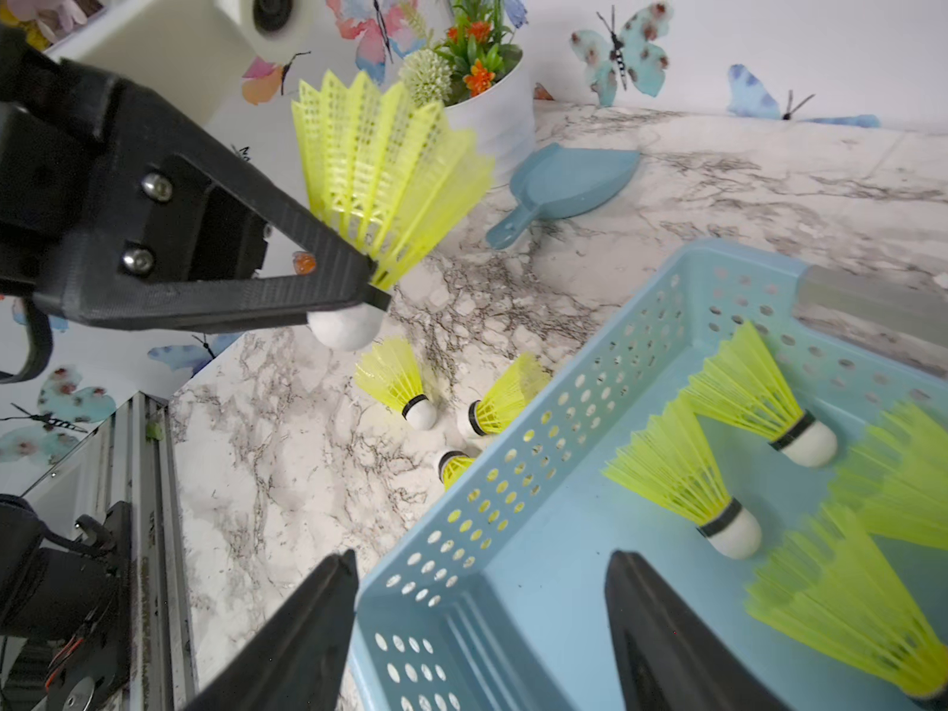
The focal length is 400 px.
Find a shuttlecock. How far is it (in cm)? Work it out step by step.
Location: (741, 391)
Edge pixels: (714, 355), (794, 462)
Apparent size = √((794 - 714)² + (462 - 355)²) = 134 px
True size ≈ 7.2 cm
Depth = focal length · true size / apparent size = 400 · 7.2 / 134 = 21.5 cm
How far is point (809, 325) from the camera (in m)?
0.22
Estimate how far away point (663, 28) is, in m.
0.44
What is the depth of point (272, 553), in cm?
34.3
